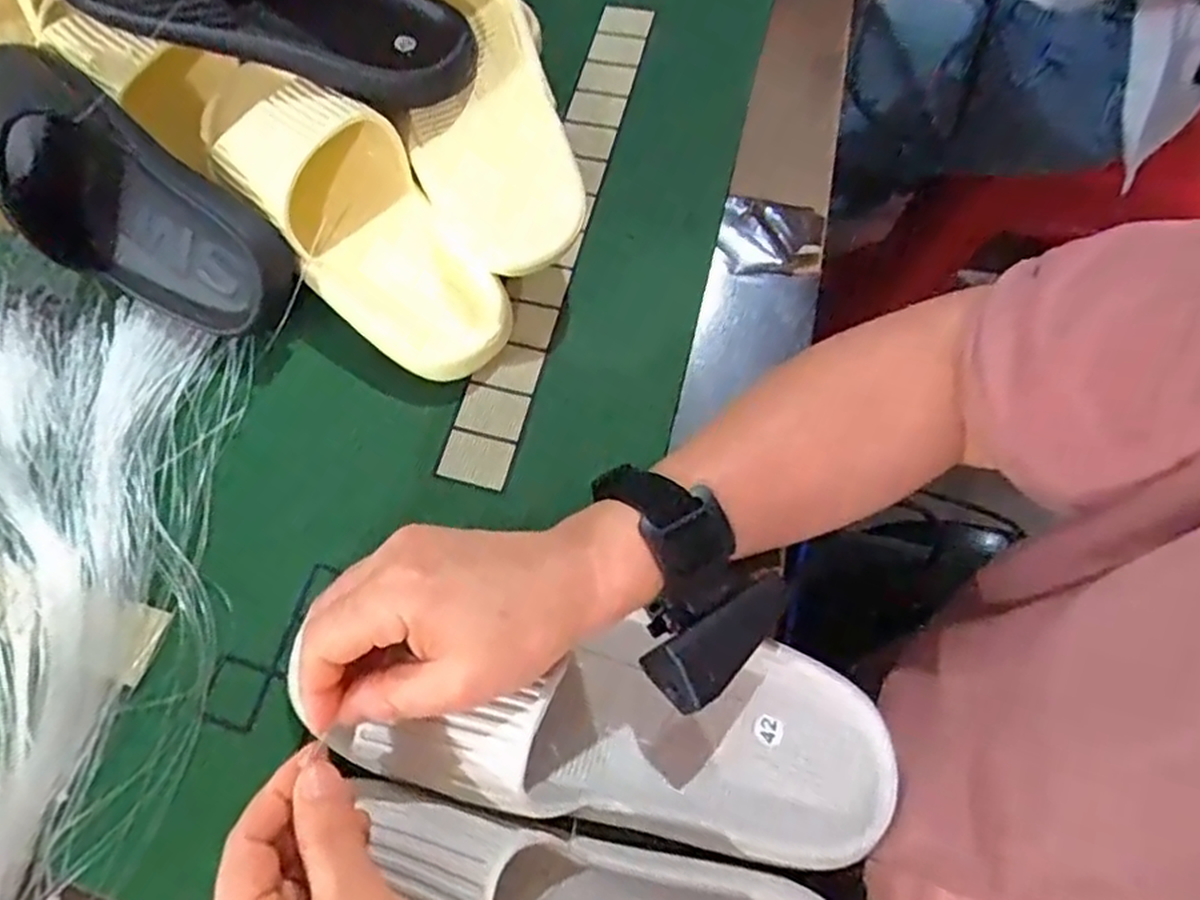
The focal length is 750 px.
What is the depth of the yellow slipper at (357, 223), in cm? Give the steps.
Edge pixels: (233, 63), (483, 368)
True size across the view ~ 24.2 cm
Apparent size = sqrt((483 - 233)**2 + (368 - 63)**2) = 394 px
Depth = focal length * true size / apparent size = 750 * 24.2 / 394 = 46.1 cm
